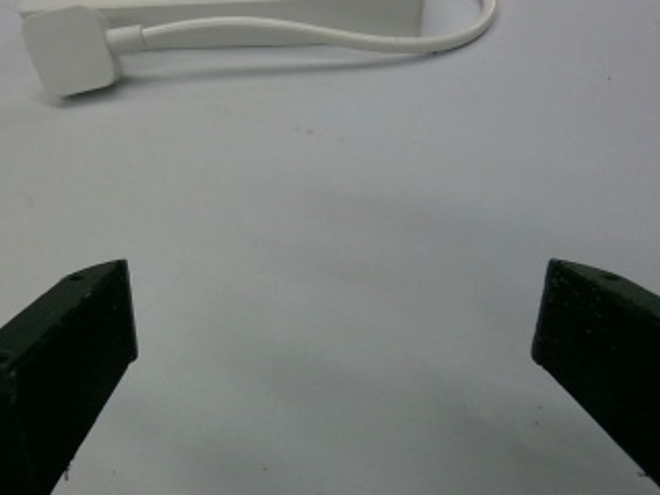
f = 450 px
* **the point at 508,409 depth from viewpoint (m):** 0.120
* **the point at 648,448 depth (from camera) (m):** 0.075
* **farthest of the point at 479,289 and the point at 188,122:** point at 188,122
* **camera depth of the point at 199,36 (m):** 0.229
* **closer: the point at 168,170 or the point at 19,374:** point at 19,374
